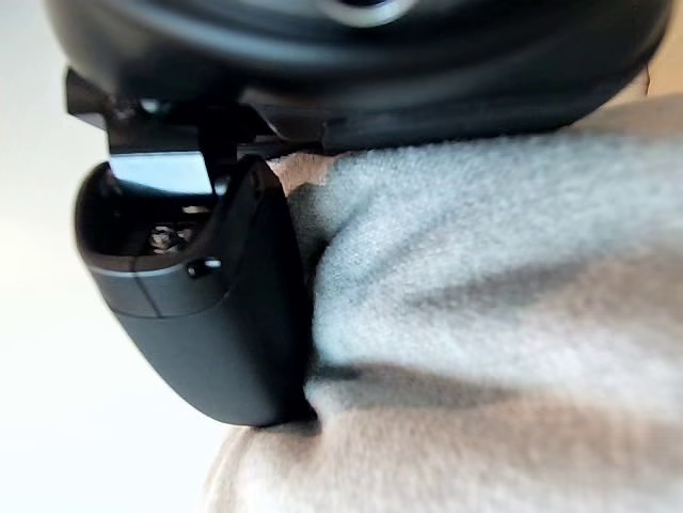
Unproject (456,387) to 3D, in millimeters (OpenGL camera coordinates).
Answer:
(20, -24, -61)

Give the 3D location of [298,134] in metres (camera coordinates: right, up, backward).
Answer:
(-0.010, 0.025, -0.064)

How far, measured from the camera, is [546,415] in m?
0.05

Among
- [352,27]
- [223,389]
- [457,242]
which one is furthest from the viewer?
[223,389]

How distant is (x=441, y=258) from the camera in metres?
0.06

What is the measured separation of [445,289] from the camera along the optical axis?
2.50 inches

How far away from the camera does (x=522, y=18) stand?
41mm

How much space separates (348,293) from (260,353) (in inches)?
1.13

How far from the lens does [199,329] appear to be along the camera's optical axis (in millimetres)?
75

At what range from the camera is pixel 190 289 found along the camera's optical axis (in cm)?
6.8

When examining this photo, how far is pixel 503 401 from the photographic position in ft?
0.18

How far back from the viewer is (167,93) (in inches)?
2.18

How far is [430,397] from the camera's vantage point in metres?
0.06

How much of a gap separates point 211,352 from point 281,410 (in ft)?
0.10

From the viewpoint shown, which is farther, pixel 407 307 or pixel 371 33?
pixel 407 307

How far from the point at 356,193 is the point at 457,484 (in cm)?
5.8

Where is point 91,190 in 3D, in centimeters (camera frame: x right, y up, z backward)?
(-6.0, 1.6, -7.4)

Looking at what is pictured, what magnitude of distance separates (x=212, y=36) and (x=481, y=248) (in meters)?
0.05

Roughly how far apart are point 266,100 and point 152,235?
0.138 ft

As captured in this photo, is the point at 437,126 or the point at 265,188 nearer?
the point at 437,126

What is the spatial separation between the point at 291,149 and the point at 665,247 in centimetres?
8.3

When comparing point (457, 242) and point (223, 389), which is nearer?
point (457, 242)

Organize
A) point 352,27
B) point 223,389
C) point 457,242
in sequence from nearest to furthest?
1. point 352,27
2. point 457,242
3. point 223,389
